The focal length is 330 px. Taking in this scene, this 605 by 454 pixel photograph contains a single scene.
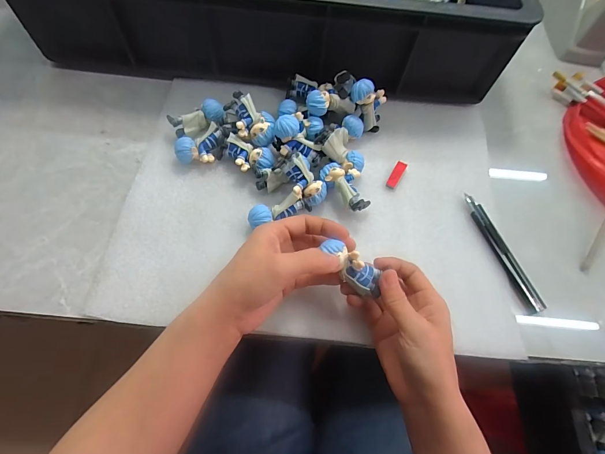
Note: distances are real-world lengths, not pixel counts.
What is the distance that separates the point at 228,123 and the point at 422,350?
304 millimetres

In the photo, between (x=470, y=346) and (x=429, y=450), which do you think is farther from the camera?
(x=470, y=346)

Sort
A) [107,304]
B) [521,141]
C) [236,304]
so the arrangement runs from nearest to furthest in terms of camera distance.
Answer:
[236,304] < [107,304] < [521,141]

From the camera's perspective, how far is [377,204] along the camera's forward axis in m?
0.370

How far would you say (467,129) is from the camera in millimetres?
425

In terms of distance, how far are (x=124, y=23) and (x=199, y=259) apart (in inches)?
11.40

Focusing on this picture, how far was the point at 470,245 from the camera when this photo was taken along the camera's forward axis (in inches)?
13.77

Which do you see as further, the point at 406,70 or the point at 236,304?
the point at 406,70

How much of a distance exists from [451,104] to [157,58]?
39.2 centimetres

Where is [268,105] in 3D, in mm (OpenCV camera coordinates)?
(-47, -167, 455)

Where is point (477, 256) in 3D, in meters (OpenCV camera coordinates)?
(0.184, 0.031, 0.346)

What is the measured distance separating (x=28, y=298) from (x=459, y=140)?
49.4cm

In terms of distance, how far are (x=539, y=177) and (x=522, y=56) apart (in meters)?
0.256

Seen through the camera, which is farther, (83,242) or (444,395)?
(83,242)

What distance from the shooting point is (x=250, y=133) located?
360 millimetres

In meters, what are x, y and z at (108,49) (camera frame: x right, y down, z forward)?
(-0.243, -0.222, 0.412)

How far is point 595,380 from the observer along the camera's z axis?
54.0 centimetres

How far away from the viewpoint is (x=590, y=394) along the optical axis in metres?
0.528

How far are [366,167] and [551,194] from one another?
21.2 centimetres

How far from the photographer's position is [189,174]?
0.371 meters

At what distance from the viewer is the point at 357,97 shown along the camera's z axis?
0.377m

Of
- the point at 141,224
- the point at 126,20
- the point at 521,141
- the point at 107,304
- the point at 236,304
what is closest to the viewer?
the point at 236,304

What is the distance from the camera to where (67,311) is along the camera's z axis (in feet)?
0.981
